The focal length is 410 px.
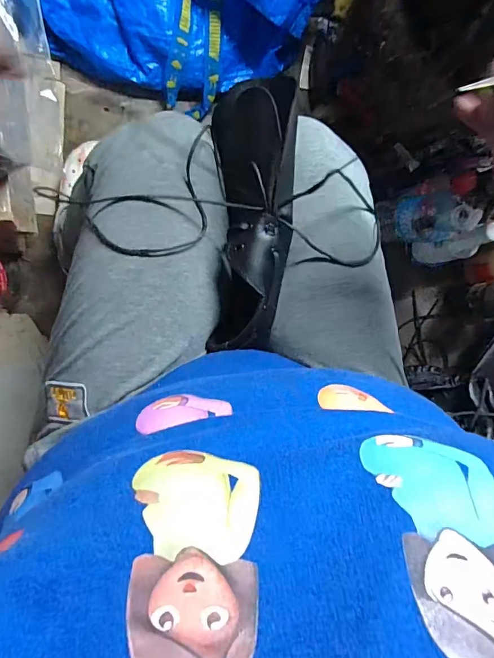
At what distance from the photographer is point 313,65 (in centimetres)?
76.0

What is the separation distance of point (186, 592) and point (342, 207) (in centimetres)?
30.3

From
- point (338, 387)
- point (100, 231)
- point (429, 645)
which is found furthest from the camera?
point (100, 231)

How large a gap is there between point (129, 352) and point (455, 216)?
0.504m

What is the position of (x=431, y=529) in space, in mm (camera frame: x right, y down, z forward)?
(68, 75, 153)

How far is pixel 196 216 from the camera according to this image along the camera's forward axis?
33.8cm

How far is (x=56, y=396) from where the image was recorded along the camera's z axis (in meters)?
0.328

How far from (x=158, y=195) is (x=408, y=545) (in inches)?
11.38

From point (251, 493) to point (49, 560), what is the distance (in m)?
0.074

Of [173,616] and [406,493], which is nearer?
[173,616]

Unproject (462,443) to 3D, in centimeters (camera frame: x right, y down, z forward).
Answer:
(10.3, 5.5, 19.8)

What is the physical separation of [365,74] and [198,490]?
751mm

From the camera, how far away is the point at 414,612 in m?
0.135

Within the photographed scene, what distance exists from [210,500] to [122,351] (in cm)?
18.4

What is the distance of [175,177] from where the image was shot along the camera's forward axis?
33.3cm

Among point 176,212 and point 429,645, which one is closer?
point 429,645

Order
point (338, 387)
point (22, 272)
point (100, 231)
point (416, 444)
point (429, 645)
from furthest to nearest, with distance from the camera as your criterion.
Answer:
1. point (22, 272)
2. point (100, 231)
3. point (338, 387)
4. point (416, 444)
5. point (429, 645)

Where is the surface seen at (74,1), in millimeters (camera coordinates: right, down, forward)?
(-271, -514, 647)

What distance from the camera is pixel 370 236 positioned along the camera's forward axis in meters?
0.364

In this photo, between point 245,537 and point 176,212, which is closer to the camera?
point 245,537

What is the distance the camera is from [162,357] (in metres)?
0.324

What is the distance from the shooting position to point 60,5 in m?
0.649

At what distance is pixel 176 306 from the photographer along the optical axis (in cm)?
32.9
